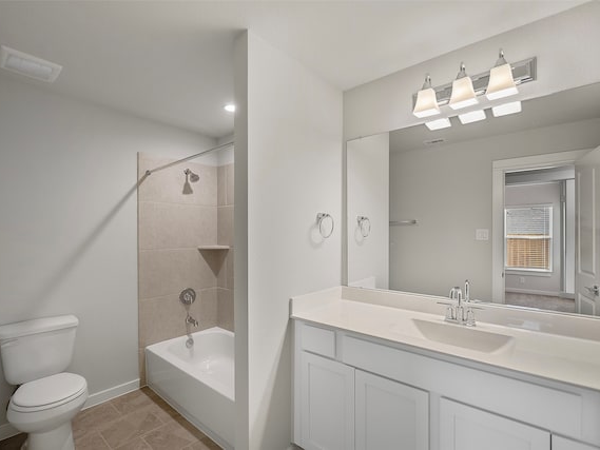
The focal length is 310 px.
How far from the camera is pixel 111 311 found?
268cm

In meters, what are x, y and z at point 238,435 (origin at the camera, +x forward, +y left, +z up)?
(1.79, 0.35, -1.21)

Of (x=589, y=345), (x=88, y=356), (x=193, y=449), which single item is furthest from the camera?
(x=88, y=356)

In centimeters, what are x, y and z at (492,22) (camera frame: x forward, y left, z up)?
(159, -100, 105)

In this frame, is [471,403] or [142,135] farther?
[142,135]

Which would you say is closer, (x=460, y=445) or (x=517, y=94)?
(x=460, y=445)

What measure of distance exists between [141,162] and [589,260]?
3254 mm

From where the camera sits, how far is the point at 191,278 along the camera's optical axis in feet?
10.6

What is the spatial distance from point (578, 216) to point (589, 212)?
50 millimetres

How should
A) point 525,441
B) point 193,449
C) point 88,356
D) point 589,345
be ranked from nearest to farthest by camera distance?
point 525,441 < point 589,345 < point 193,449 < point 88,356

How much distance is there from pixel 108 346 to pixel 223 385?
1.21 metres

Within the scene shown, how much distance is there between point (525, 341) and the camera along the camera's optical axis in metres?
1.48

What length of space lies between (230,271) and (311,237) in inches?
60.7

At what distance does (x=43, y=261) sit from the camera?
233cm

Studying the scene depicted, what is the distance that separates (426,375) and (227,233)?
248 cm

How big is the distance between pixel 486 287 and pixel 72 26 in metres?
2.65

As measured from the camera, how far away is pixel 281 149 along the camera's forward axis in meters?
1.89

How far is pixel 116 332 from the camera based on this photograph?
107 inches

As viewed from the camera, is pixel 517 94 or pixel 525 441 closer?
pixel 525 441

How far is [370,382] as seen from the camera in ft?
5.12

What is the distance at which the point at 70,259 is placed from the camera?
2451 mm

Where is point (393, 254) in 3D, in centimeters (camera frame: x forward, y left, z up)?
(216, -66, -21)

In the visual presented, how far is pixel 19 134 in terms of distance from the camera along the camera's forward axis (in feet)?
7.32
